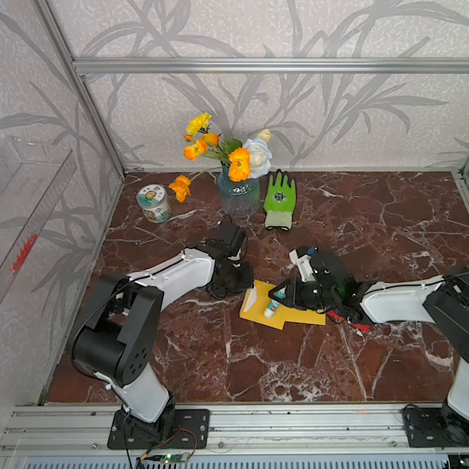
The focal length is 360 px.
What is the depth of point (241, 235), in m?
0.796
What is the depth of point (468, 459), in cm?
75.5
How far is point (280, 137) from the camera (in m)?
1.175
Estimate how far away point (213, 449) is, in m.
0.738
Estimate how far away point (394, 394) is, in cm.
79.8
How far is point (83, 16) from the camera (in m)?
0.877
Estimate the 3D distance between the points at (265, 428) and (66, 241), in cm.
69.2
